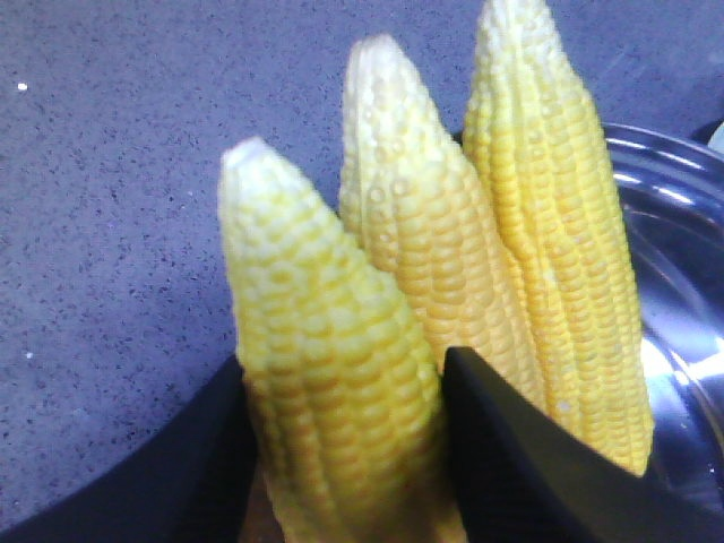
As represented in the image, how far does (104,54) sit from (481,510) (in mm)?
370

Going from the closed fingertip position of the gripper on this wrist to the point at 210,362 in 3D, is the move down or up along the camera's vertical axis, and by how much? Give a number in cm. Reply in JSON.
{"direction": "down", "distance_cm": 2.7}

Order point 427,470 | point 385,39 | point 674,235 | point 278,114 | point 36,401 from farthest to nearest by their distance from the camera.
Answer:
1. point 278,114
2. point 36,401
3. point 674,235
4. point 385,39
5. point 427,470

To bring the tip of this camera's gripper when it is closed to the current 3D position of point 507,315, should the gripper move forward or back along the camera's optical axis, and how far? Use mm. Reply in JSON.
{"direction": "forward", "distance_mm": 35}

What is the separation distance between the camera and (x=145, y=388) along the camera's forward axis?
274mm

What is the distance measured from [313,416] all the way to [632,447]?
0.155 metres

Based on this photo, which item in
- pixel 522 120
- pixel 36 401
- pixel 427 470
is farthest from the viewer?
pixel 36 401

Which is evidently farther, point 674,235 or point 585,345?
point 674,235

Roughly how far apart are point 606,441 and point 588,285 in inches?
2.31

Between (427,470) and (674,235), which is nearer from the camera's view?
(427,470)

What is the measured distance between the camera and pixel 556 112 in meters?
0.161

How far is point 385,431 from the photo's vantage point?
85mm

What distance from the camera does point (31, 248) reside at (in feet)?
0.966

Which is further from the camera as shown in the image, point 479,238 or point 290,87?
point 290,87

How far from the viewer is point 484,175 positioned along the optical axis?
16.6cm

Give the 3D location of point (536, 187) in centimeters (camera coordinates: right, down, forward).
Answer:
(5.4, -1.8, 16.2)

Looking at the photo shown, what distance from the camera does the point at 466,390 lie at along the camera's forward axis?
10.3cm

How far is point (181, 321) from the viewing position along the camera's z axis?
0.291 metres

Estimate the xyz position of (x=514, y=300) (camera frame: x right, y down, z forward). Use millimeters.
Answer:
(46, 15, 159)

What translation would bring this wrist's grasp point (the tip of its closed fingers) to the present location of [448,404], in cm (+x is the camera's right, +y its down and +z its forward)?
(2.0, 0.1, -0.7)

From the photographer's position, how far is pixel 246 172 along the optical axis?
0.332 ft

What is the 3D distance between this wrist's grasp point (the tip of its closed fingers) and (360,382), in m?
0.022

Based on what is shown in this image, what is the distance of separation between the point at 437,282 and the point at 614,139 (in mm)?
121

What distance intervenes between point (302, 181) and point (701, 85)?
1.489 ft

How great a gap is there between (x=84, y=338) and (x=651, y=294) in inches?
10.49

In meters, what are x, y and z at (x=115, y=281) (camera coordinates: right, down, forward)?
(-0.121, 0.017, 0.294)

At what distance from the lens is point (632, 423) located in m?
0.193
